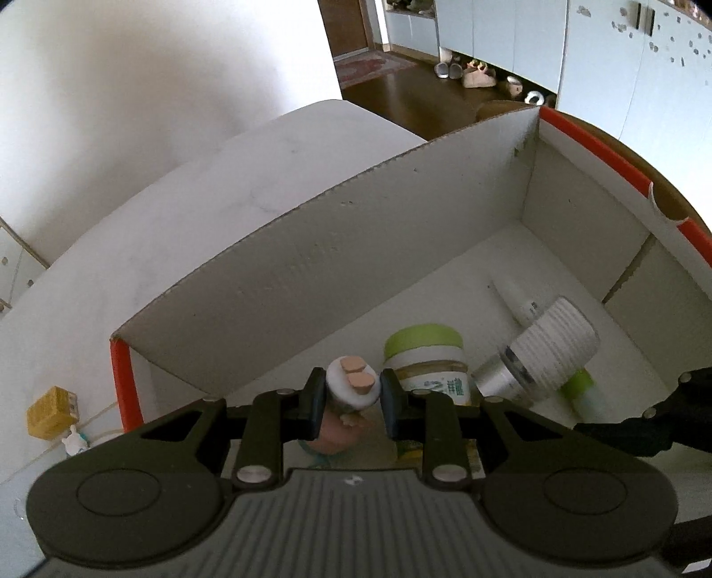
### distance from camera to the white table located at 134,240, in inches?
roughly 13.0 in

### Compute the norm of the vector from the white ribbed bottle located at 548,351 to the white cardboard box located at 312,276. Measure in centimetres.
roughly 12.6 cm

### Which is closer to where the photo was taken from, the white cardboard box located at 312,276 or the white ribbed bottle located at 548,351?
the white ribbed bottle

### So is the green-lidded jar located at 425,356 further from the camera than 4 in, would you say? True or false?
true

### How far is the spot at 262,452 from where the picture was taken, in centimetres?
roughly 6.8 cm

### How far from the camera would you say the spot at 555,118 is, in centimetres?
roughly 15.2 cm

